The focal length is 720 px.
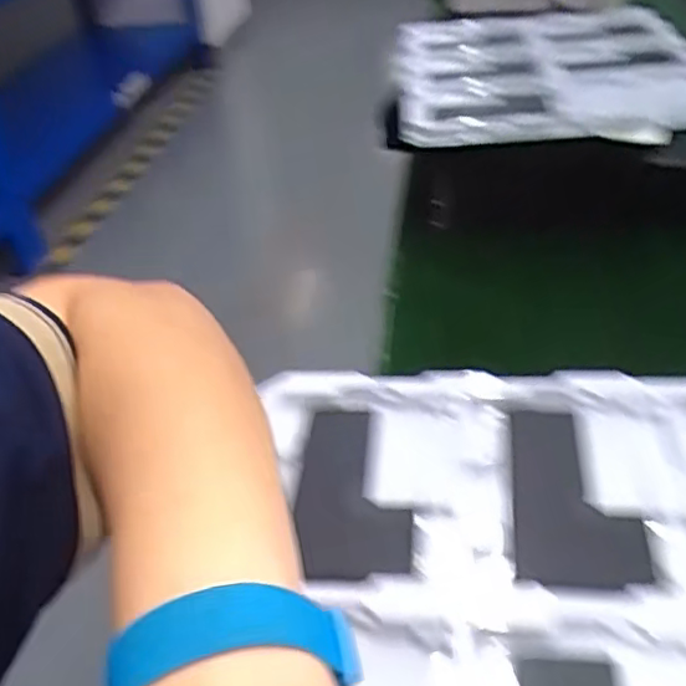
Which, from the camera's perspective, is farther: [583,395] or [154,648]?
[583,395]

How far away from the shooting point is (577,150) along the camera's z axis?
0.58 meters

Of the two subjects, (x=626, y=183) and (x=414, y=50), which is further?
(x=414, y=50)

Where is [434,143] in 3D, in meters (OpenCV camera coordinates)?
(0.076, -0.165, 0.606)

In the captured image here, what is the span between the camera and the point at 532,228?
643 mm

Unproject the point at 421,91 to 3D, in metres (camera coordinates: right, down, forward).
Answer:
(0.074, -0.236, 0.688)

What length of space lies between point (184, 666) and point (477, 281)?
59.1 centimetres

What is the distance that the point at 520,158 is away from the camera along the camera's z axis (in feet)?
1.94

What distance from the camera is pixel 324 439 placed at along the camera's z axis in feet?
1.23

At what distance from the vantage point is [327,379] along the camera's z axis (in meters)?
0.39

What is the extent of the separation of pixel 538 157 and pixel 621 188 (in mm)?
76

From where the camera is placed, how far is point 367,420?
15.09 inches

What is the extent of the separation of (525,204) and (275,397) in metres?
0.34

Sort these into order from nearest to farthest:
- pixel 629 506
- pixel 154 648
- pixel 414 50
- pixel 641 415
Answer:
pixel 154 648, pixel 629 506, pixel 641 415, pixel 414 50

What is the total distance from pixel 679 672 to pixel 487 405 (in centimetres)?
15.3

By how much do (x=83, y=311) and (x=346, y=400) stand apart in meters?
0.15

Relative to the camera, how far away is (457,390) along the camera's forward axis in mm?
380

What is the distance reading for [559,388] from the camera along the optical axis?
371 millimetres

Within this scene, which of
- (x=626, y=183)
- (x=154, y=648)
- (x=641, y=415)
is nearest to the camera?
(x=154, y=648)

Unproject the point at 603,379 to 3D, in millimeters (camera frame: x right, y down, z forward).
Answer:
(134, 19, 371)

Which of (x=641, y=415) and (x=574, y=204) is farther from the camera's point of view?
(x=574, y=204)

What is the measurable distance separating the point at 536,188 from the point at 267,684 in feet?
1.72

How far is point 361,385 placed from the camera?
0.39 m
